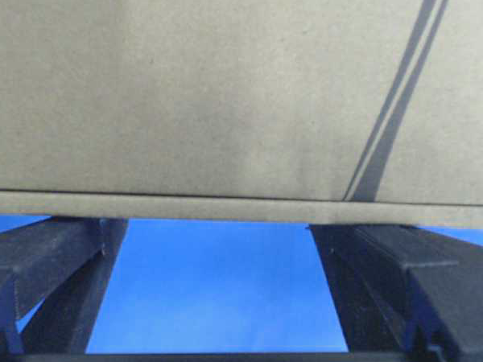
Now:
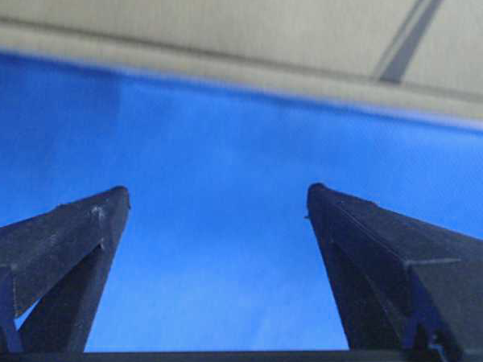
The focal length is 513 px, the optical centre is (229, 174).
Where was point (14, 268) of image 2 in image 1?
on the gripper
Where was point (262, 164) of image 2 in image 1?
[255, 242]
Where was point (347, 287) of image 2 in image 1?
on the gripper
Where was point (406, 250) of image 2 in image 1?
on the gripper
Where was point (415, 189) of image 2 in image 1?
hidden
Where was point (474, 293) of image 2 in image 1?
on the gripper
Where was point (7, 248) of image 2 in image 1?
on the gripper
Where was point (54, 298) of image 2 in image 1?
on the gripper
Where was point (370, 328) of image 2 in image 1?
on the gripper
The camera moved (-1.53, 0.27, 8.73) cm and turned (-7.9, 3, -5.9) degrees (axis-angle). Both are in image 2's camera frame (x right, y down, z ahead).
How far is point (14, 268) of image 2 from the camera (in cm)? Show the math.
Same point in image 1: it moves with the camera, so can't triangulate
Estimated depth ≈ 10.1 cm
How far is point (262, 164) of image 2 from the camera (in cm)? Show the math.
Same point in image 1: (255, 242)
Lens distortion: small
Without the rotation = (255, 242) rotated by (7.9, -3, 5.9) degrees = (225, 172)
Shift in x = 225 - 262 = -37 px
Pixels from centre = 225 - 229 = -4 px
Depth = (focal length * move right - pixels from centre * move ahead) / shift = (513 * (-1.53) - (-4) * 8.73) / (-37) = (-784.89 - (-34.92)) / (-37) = -749.97 / (-37) = 20.3 cm
